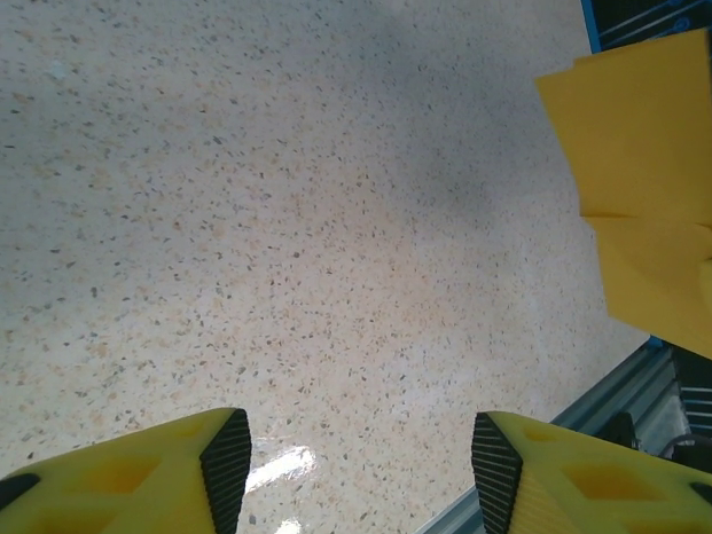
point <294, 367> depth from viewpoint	24.5 centimetres
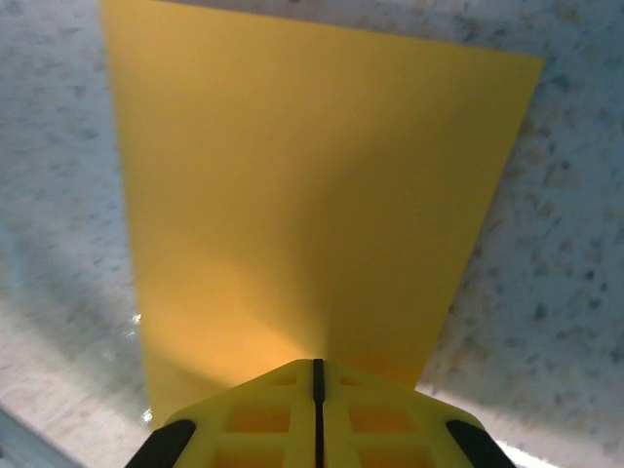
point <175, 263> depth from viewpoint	11.8 centimetres
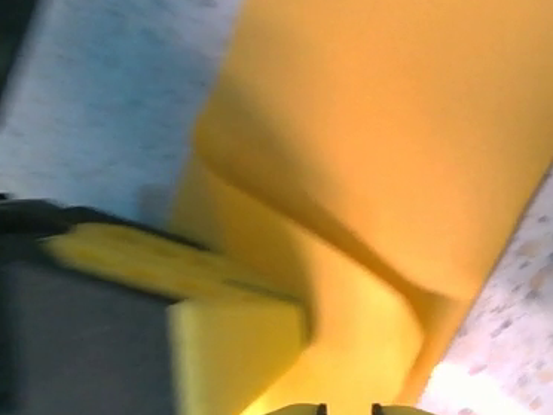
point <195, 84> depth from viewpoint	17.7 centimetres
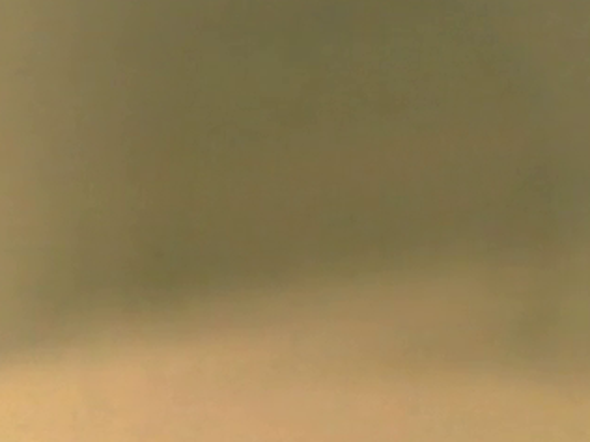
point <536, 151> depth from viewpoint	13.0 centimetres
